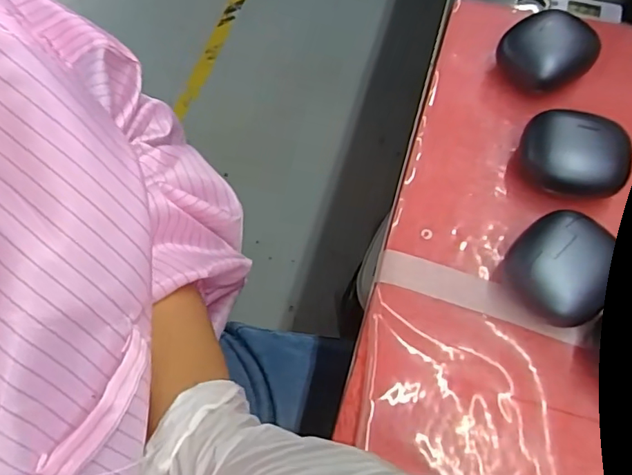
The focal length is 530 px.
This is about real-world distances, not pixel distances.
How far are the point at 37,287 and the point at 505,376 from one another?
211 mm

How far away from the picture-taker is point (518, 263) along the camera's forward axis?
0.259m

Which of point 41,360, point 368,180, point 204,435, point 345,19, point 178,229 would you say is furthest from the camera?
point 345,19

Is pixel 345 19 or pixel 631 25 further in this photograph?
pixel 345 19

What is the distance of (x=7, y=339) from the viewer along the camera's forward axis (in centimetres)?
13.6

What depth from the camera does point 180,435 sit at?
16.9cm

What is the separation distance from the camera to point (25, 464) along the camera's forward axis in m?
0.137

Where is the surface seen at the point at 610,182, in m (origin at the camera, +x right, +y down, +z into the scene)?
(0.157, -0.030, 0.282)

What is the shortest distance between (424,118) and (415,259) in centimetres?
9.7

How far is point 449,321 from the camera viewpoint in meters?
0.272

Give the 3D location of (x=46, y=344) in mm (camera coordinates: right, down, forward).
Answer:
(-71, 28, 140)

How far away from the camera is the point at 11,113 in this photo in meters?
0.137

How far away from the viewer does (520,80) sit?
32.6cm

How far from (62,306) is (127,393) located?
3.2 centimetres

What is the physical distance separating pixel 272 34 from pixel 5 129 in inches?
76.21

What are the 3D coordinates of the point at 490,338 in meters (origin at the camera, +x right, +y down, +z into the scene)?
(0.087, 0.050, 0.265)

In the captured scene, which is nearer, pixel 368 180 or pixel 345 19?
pixel 368 180

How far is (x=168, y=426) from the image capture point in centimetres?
17.2

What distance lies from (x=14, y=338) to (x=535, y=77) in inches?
12.01

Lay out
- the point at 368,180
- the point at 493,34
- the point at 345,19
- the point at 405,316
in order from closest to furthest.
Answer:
the point at 405,316 < the point at 493,34 < the point at 368,180 < the point at 345,19

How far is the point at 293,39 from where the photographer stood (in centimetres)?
191.9

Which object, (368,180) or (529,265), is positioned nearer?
(529,265)

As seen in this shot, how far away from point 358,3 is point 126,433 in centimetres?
183.4
